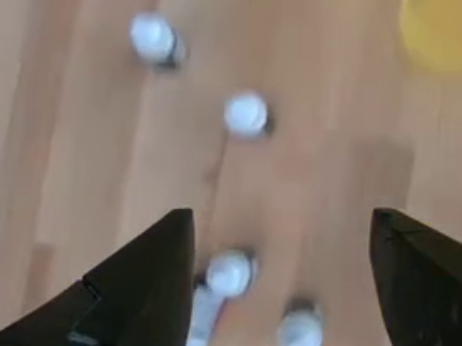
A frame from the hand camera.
| sensor-to-small white-capped bottle at (156, 40) distance | 9 in |
